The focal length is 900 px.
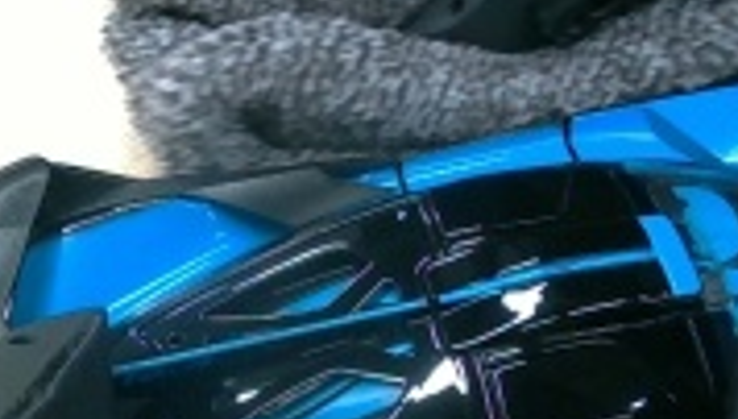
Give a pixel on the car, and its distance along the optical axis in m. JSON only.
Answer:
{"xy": [433, 375], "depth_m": 0.105}

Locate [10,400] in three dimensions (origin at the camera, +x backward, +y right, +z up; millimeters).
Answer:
(-70, -29, -15)

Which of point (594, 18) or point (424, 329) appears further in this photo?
point (594, 18)

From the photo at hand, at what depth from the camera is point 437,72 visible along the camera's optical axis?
135mm

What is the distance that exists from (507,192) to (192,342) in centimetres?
4.6

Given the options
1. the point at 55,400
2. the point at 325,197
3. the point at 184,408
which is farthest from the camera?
the point at 325,197

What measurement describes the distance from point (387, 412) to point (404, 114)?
4.9 centimetres

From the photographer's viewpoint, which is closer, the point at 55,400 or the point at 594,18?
the point at 55,400

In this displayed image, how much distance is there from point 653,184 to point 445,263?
0.103 ft

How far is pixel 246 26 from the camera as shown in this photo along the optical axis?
5.39 inches

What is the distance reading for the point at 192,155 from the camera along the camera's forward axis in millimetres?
137

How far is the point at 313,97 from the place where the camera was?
0.439 ft

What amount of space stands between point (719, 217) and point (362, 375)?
0.168ft

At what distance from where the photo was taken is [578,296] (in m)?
0.110

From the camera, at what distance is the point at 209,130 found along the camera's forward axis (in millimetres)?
135

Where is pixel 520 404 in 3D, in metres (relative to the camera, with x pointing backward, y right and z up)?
(-0.104, 0.018, -0.023)

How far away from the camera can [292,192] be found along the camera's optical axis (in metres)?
0.122

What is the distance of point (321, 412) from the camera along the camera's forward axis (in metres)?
0.103
